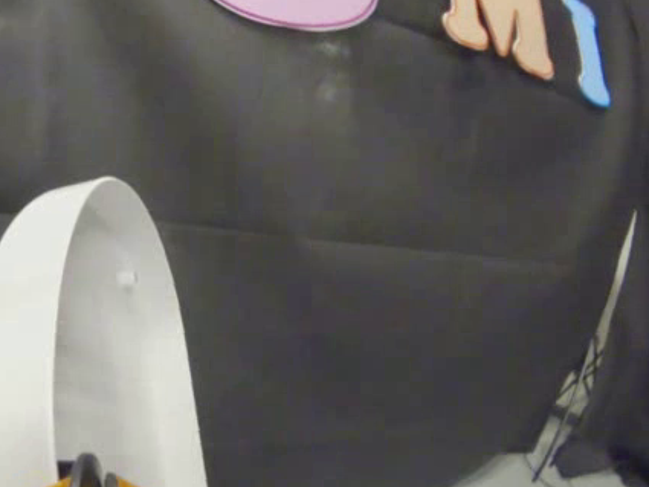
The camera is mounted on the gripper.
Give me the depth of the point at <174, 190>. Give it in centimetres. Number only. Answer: 58.3
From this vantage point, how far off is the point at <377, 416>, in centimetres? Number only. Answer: 80.2
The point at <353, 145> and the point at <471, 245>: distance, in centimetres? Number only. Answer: 27.3
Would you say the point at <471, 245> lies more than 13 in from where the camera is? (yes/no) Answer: Yes
